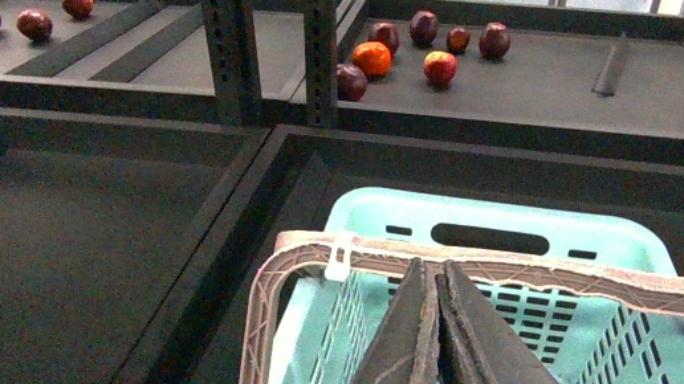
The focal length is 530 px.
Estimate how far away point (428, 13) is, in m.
1.449
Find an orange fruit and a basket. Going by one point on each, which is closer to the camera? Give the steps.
Orange fruit: pixel (371, 56), depth ~ 122.1 cm
Basket: pixel (656, 382), depth ~ 38.2 cm
Compare the depths: 38.2 < 122.1
Closer to the camera: basket
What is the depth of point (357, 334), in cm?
50.3
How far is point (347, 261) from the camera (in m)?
0.263
